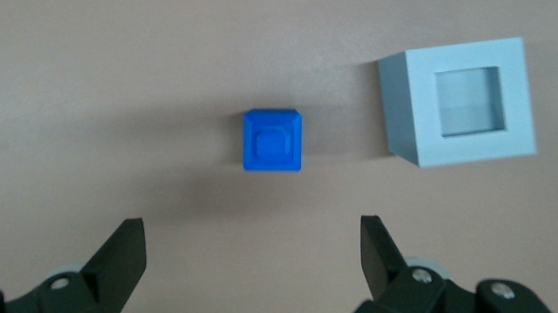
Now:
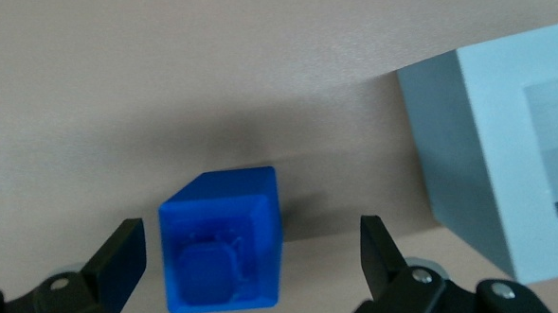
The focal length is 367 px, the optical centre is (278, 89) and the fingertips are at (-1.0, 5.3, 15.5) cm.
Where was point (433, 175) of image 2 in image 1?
[389, 122]
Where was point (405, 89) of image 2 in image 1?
[380, 71]
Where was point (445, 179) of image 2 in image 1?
[395, 124]
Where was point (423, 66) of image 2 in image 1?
[390, 58]
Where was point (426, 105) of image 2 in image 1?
[390, 80]
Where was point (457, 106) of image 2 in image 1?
[403, 81]
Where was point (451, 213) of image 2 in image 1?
[396, 142]
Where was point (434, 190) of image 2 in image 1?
[389, 131]
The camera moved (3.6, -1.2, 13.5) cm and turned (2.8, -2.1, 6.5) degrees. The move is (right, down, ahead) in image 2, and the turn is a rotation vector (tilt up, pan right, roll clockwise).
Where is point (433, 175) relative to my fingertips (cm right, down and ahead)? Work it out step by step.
In image 1: (389, 122)
Lens distortion: small
Corrected for the turn = (389, 122) rotated by (-2.8, 2.1, -6.5) degrees = (409, 127)
Shift in y = 127 - 175 = -48 px
Pixels from centre = 127 - 89 = 38 px
Depth = (focal length · move down - pixels from centre · move ahead) / shift = (367 · (-1.2) - 38 · 13.5) / (-48) = (-440.4 - 513) / (-48) = -953.4 / (-48) = 19.9 cm
Right of the camera = (x - centre x) · depth / focal length = (433 - 278) · 19.9 / 367 = 8.4 cm
Down from the camera = (y - centre y) · depth / focal length = (175 - 89) · 19.9 / 367 = 4.7 cm
From the fingertips = (right, down, depth) - fingertips = (8.4, 4.7, 19.9) - (-1.0, 5.3, 15.5) = (9.4, -0.6, 4.4) cm
Between the fingers? no
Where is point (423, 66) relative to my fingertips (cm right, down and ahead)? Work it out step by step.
In image 1: (390, 58)
Lens distortion: small, but the point shifts too little to triangulate reliably
Depth ≈ 17.2 cm
Right of the camera = (x - centre x) · depth / focal length = (423 - 278) · 17.2 / 367 = 6.8 cm
Down from the camera = (y - centre y) · depth / focal length = (66 - 89) · 17.2 / 367 = -1.1 cm
From the fingertips = (right, down, depth) - fingertips = (6.8, -1.1, 17.2) - (-1.0, 5.3, 15.5) = (7.8, -6.4, 1.7) cm
Between the fingers? no
